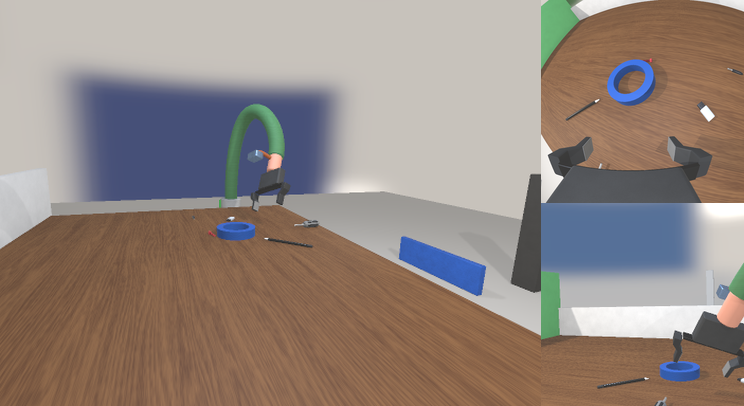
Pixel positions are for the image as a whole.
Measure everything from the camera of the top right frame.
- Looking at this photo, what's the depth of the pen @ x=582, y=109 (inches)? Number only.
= 10.7
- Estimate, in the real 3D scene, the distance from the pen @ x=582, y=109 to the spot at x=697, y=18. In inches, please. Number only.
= 19.3
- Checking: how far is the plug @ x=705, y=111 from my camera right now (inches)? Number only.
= 7.1
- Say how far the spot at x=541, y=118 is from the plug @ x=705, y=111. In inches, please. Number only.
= 23.1
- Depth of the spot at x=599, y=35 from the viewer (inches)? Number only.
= 16.7
